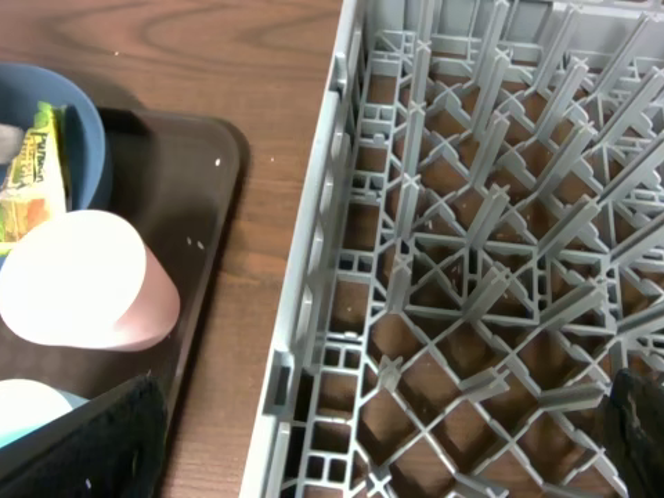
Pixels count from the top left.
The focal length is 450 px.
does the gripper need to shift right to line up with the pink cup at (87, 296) no
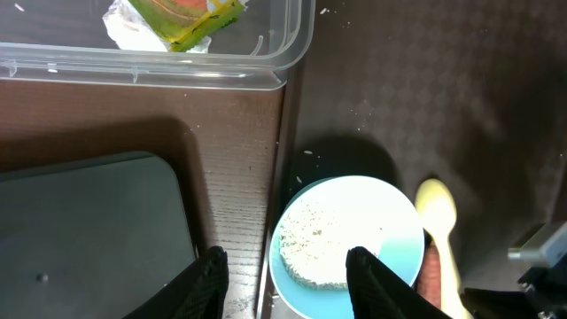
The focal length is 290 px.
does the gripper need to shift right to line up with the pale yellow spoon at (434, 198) yes
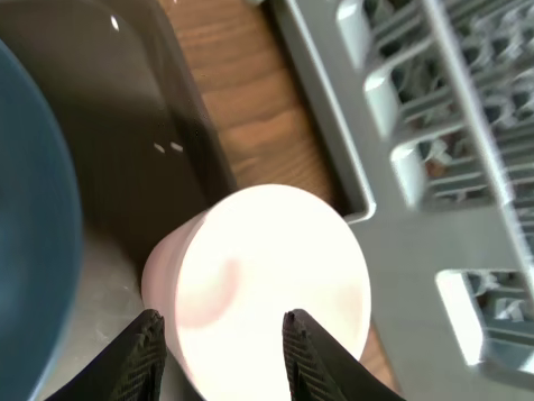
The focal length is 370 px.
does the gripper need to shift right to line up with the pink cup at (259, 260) yes
